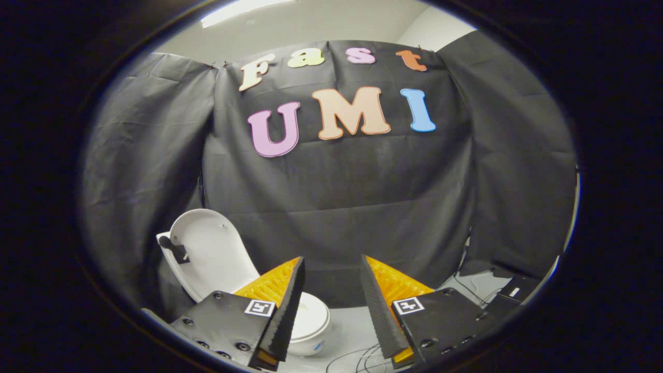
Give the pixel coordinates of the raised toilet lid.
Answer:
(215, 254)

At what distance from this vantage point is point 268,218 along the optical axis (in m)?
0.767

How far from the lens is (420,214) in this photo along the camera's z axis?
2.436 feet

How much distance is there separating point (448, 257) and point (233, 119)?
59.04 inches

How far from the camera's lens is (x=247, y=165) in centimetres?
76.8

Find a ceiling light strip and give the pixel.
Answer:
(243,9)

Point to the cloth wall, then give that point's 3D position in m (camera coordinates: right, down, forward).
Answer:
(336, 197), at (0.002, 0.022, 0.751)

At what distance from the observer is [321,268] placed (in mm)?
765

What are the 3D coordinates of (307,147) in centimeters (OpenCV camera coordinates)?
(-12.5, -23.3, 72.9)

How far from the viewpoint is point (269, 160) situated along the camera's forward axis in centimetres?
75.9

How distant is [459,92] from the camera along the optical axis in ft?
2.130

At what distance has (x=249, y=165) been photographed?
2.519 ft

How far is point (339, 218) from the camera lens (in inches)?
29.75

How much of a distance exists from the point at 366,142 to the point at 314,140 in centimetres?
23.2

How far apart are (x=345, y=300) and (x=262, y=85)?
4.772 feet

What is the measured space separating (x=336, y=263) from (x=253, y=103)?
41.89 inches

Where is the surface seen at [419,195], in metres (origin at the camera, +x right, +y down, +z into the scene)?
(0.399, 0.009, 0.740)

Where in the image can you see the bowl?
[311,324]
